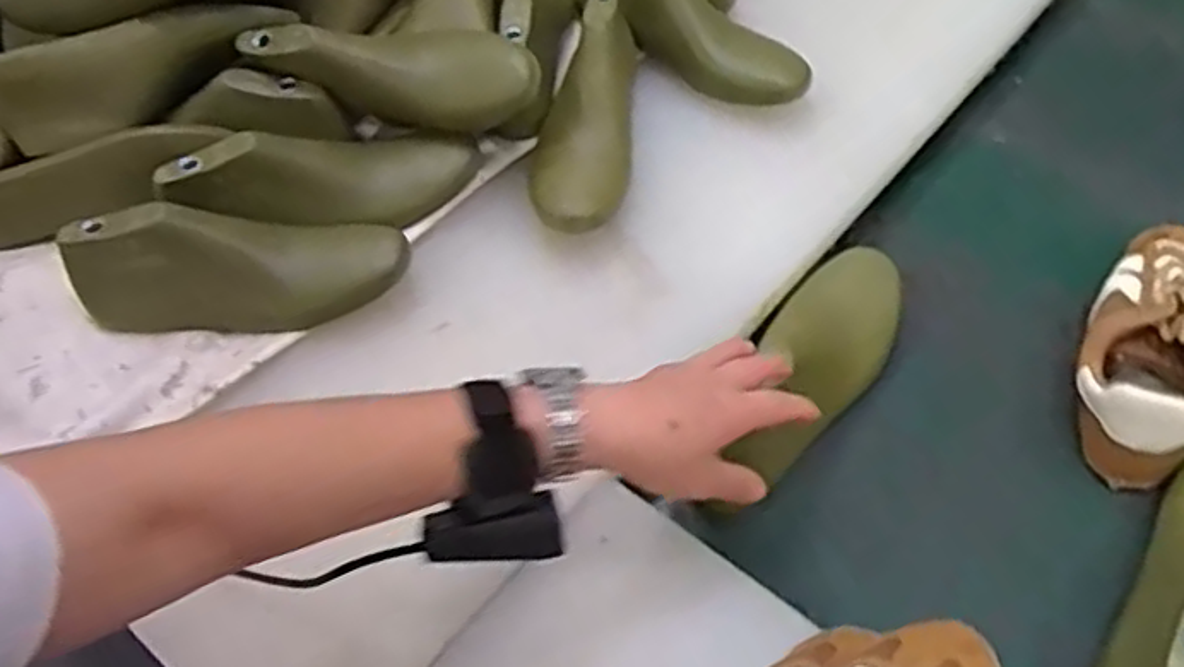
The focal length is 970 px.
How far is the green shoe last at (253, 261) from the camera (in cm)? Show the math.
Edge pixels: (64, 267), (407, 267)
True size: about 23.2 cm
Size in the image = 407 - 64 = 343 px
Depth = focal length * true size / size in the image = 970 * 23.2 / 343 = 65.6 cm
